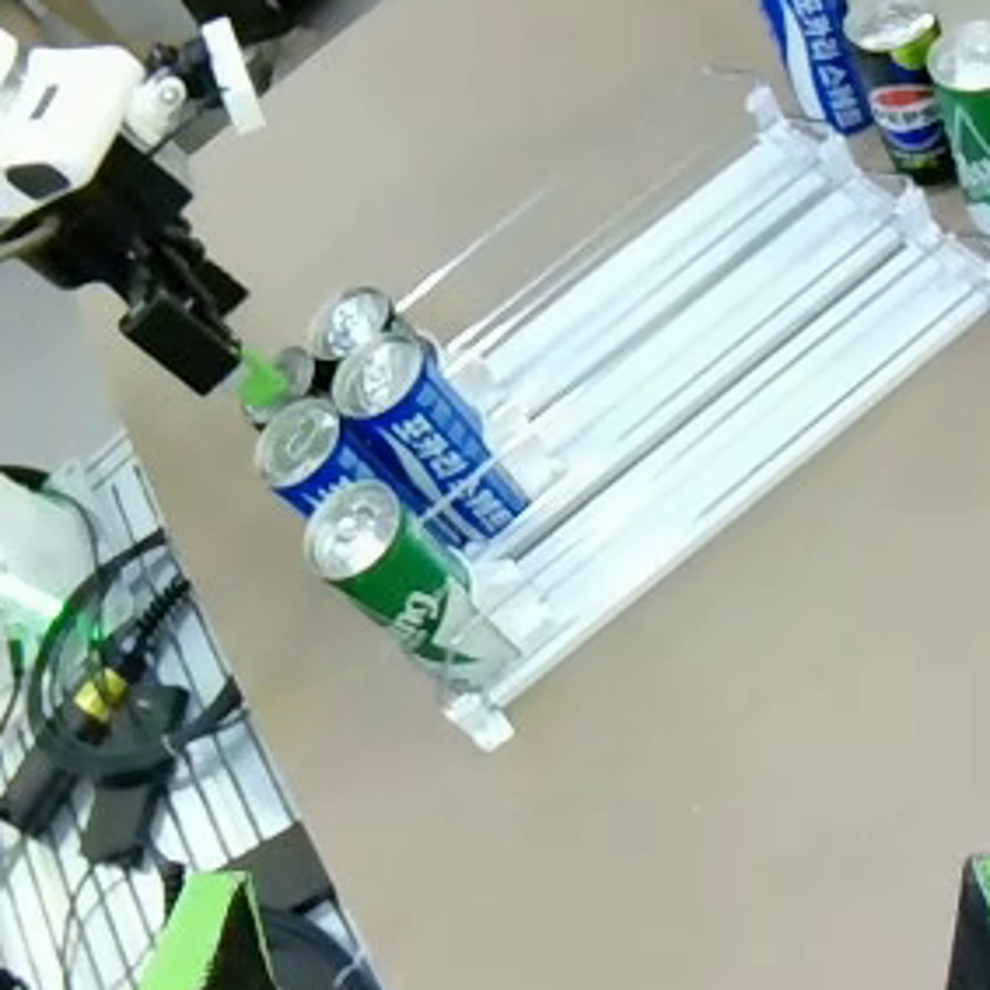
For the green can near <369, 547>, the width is 46 millimeters.
